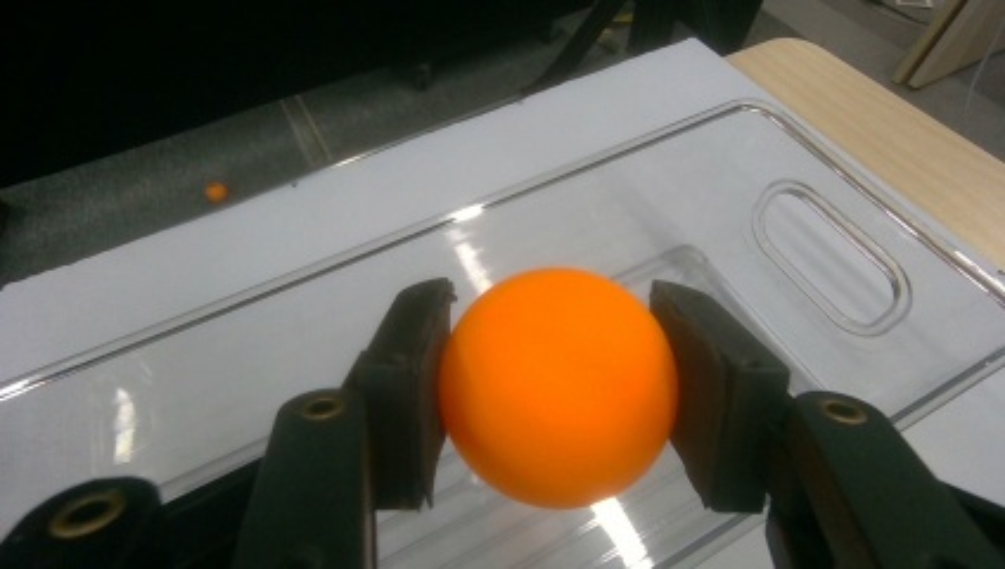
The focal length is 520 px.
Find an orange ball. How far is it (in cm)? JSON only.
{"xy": [555, 368], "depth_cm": 7.8}
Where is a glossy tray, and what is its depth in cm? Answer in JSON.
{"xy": [721, 207], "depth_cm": 24.0}
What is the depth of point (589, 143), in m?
0.27
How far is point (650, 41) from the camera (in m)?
1.33
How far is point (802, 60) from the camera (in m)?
0.34
